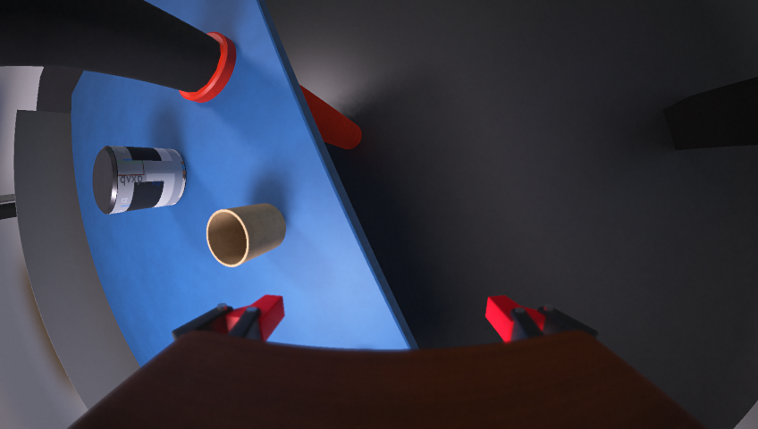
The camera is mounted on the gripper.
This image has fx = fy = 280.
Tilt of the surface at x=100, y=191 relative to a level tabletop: 0°
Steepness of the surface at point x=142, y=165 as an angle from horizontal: 90°
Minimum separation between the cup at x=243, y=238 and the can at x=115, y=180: 0.108 meters
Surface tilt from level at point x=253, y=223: 90°
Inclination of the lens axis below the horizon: 78°
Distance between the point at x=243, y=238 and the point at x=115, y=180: 0.155 meters
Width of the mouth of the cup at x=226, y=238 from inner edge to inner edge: 0.046 meters
